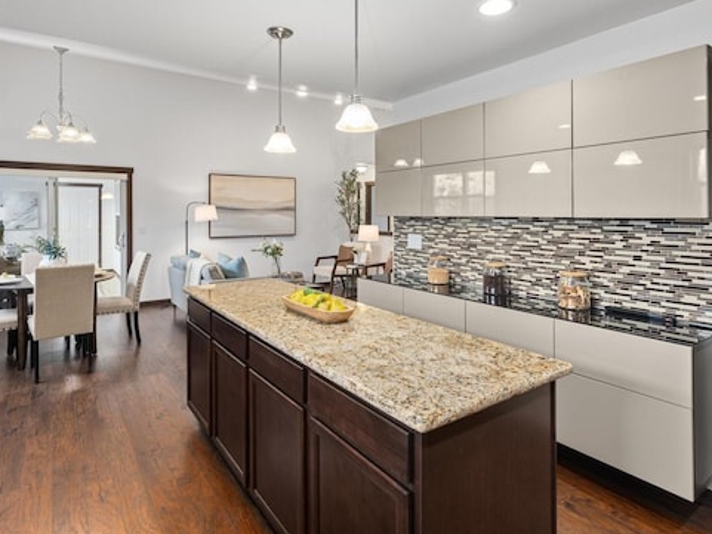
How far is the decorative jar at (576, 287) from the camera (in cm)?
266.2
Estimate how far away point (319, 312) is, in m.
2.183
